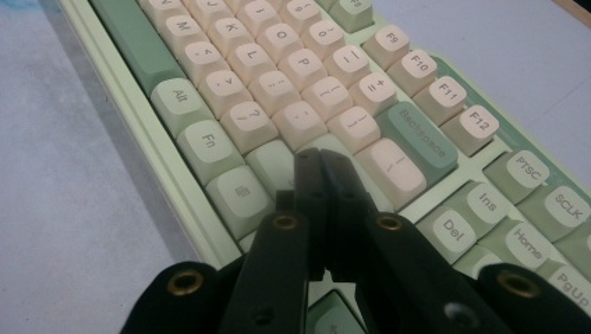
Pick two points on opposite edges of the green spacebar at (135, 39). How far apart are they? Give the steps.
True size ≈ 1.8 cm
Endpoints: (118, 50), (154, 28)
Size in the image = √((154 - 118)² + (50 - 28)²) = 42 px
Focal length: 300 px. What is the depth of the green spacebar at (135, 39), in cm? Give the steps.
Depth = focal length × true size / size in the image = 300 × 1.8 / 42 = 12.9 cm
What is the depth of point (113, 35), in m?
0.134
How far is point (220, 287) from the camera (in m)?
0.061
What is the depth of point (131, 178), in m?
0.127
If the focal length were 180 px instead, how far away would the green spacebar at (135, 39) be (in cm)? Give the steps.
Depth = focal length × true size / size in the image = 180 × 1.8 / 42 = 7.7 cm
